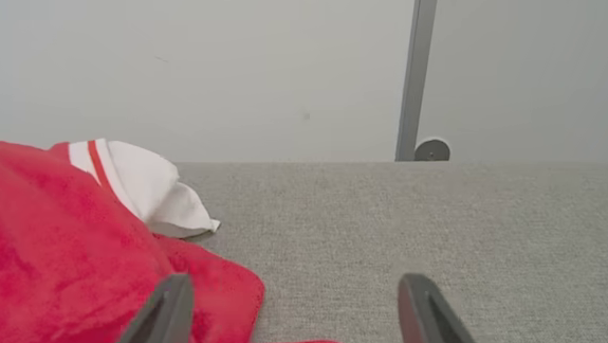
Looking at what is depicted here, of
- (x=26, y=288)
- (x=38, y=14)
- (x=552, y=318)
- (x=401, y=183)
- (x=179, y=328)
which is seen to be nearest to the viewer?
(x=179, y=328)

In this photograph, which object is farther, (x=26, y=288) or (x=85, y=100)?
(x=85, y=100)

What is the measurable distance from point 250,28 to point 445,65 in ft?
0.703

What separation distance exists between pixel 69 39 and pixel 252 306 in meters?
0.386

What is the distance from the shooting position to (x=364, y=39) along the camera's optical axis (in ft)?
1.677

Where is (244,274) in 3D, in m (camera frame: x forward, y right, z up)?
(0.236, -0.027, -0.047)

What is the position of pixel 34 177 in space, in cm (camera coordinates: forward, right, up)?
(17.4, -9.2, -0.2)

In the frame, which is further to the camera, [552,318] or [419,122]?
[419,122]

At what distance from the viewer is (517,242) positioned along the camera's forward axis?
285 millimetres

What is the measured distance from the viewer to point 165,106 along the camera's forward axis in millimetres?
531

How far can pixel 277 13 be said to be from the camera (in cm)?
49.4

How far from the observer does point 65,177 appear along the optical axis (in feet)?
0.575

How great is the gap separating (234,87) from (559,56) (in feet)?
1.141

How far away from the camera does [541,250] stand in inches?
10.96

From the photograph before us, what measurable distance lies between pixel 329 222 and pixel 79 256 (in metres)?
0.162

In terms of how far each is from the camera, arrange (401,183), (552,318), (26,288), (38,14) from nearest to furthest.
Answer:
1. (26,288)
2. (552,318)
3. (401,183)
4. (38,14)

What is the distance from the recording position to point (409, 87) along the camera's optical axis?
0.551m

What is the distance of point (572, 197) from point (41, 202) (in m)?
0.301

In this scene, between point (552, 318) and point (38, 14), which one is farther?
point (38, 14)

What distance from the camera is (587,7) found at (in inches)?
21.50

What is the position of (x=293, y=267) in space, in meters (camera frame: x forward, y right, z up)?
(0.264, -0.006, -0.049)

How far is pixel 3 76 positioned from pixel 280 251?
389 mm

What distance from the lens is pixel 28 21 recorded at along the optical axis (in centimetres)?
48.2
